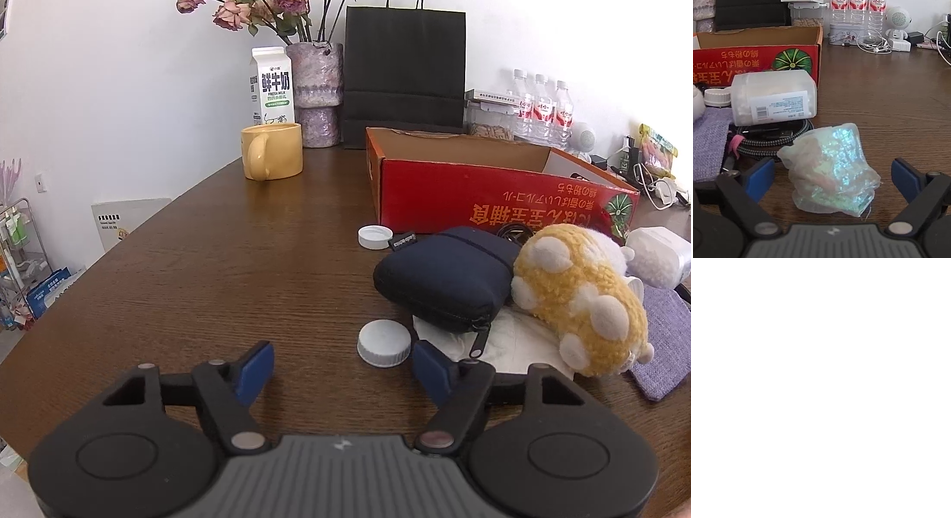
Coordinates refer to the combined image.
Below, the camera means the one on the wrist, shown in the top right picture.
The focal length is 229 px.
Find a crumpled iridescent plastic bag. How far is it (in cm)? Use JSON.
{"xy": [834, 168], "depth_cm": 12.5}
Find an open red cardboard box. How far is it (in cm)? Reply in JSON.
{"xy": [729, 67], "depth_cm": 31.1}
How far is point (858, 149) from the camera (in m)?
0.14
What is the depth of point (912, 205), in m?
0.07
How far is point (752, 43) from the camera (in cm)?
51.1
